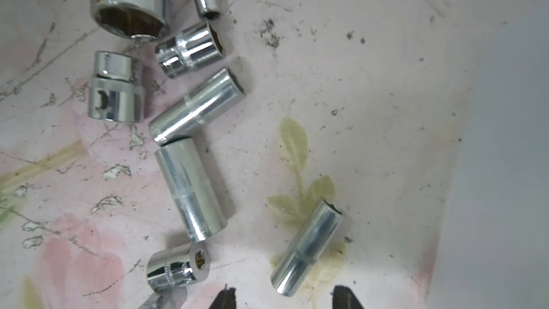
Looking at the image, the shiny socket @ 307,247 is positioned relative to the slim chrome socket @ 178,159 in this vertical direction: down.
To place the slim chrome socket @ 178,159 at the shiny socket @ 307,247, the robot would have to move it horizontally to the right in the image.
